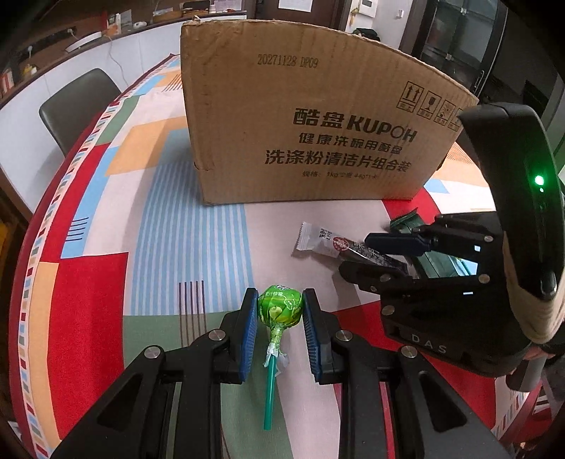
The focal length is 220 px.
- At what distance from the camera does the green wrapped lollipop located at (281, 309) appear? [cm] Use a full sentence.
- The distance between the lens and the green wrapped lollipop located at (281, 309) is 10.4 cm.
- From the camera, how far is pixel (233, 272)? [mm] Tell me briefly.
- Pixel (233, 272) sits 160 mm from the camera.
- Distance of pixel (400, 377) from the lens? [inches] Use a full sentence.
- From the viewpoint of this photo, pixel (400, 377) is 2.2 in away.
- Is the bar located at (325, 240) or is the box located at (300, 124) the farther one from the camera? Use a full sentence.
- As for the bar located at (325, 240) and the box located at (300, 124), the farther away is the bar.
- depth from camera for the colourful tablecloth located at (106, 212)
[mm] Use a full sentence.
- Seen from the camera, the colourful tablecloth located at (106, 212) lies at a depth of 173 mm.
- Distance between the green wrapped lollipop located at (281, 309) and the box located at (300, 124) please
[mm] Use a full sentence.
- A string stretched from the green wrapped lollipop located at (281, 309) to the box located at (300, 124) would measure 113 mm.
